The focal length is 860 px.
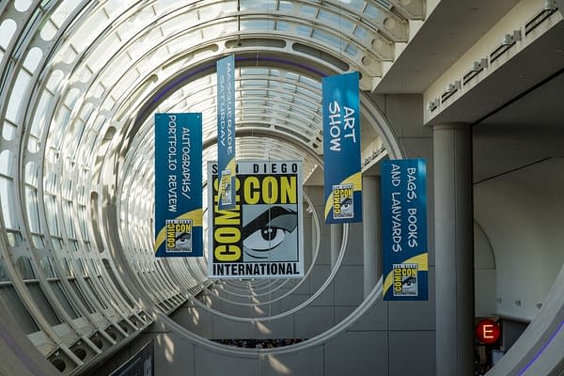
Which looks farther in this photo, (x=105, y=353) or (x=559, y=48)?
(x=105, y=353)

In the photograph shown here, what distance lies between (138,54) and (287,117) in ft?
41.7

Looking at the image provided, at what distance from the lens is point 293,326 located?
1336 inches

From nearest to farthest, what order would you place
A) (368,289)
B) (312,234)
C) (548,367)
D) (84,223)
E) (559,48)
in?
(548,367), (559,48), (84,223), (368,289), (312,234)

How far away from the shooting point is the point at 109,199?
23203 mm

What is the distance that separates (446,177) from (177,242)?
6821 millimetres

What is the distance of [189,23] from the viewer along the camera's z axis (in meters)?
20.8

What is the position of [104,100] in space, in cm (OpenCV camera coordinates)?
(-446, -221, 2158)

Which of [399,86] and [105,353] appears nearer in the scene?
[105,353]

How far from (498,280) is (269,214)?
20144 millimetres

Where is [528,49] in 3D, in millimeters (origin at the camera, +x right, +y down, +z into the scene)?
(4065, -2284, 14117)

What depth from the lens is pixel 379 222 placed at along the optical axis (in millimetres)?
31516

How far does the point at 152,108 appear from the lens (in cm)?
2327

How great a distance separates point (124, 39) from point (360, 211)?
830cm

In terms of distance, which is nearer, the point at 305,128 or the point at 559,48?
the point at 559,48

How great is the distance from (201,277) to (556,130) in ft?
124

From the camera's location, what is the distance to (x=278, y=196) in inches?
736

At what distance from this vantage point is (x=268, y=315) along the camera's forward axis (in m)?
44.2

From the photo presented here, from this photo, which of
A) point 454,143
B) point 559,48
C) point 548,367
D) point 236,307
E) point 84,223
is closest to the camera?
point 548,367

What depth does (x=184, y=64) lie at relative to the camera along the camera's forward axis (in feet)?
73.4

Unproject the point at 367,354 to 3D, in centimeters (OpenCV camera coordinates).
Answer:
(217, 425, 2183)

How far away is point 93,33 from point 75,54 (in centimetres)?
60

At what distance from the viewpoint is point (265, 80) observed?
2833 cm
